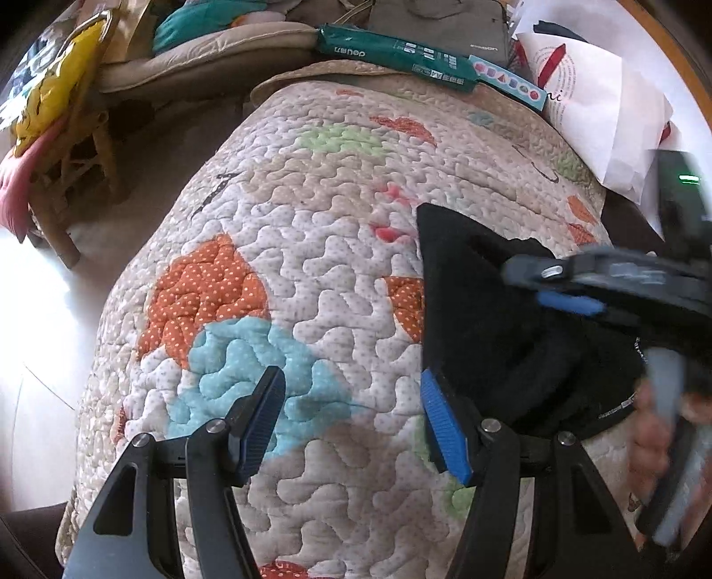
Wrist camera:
**Tell me the distance between the spot at 354,434 and the spot at 355,191. (in inches)**
7.1 inches

**Does the spot at 328,332 appear closer to the camera than the spot at 354,434 in this picture? Answer yes or no.**
No

**At what distance from the camera does the spot at 303,250 appear? (in inches)**
6.8 inches

**What's the 3D distance the spot at 303,250 to the spot at 123,348? (in inches)**
5.5 inches

**Give me the depth of the spot at 123,348. (in inches)**
5.0 inches

